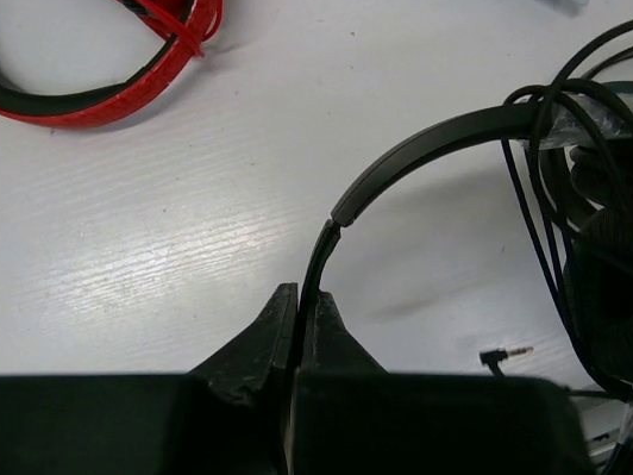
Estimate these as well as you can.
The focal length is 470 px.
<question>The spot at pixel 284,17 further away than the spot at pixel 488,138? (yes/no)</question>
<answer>Yes</answer>
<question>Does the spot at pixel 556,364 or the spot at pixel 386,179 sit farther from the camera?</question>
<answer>It's the spot at pixel 556,364.</answer>
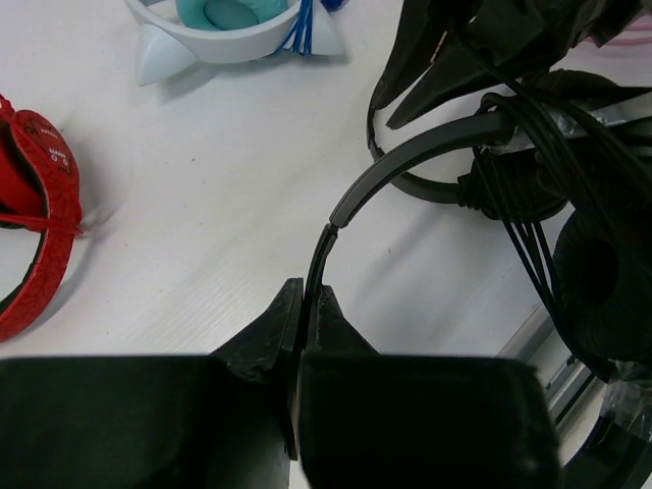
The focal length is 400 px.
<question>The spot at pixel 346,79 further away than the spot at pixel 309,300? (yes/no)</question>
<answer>Yes</answer>
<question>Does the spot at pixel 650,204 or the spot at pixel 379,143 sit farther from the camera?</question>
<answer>It's the spot at pixel 379,143.</answer>
